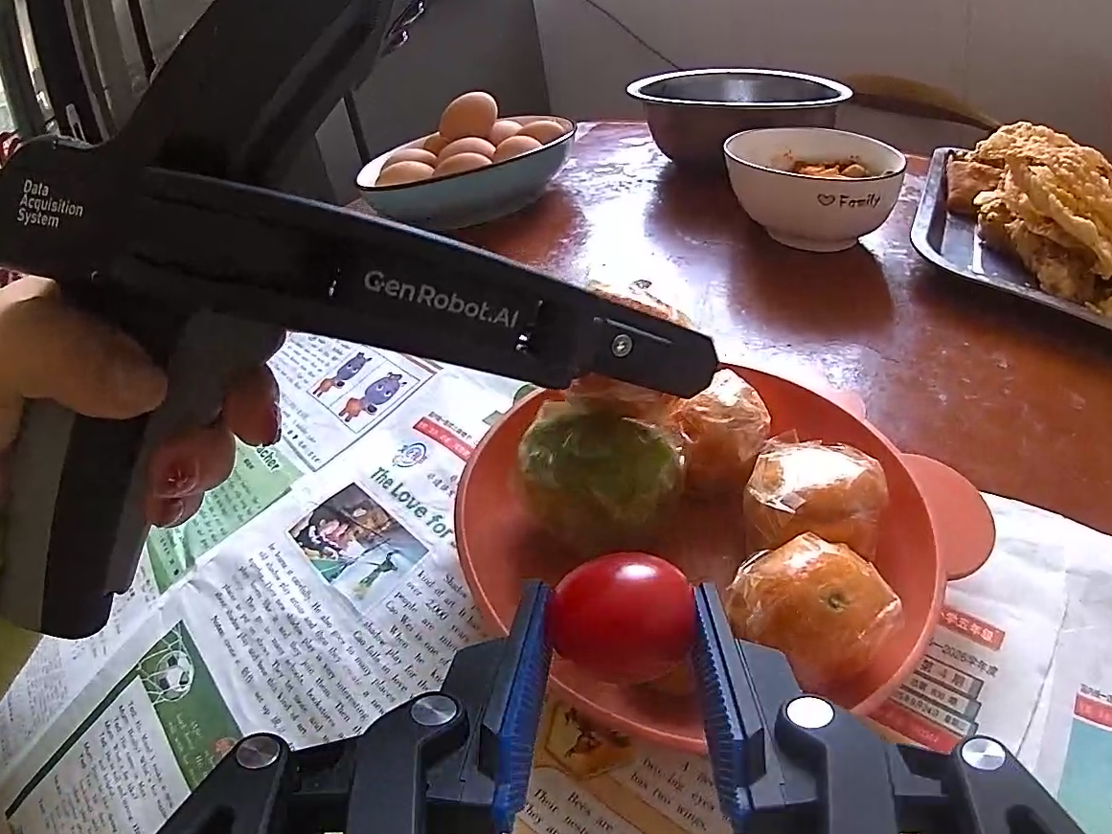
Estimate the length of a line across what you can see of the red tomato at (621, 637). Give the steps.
Actual size ≈ 2.7 cm
Edges: (621, 552), (621, 684)
Size in the image = 684 - 552 = 132 px
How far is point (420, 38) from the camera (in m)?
0.746
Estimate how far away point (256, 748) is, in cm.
6.3
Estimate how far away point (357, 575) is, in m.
0.197
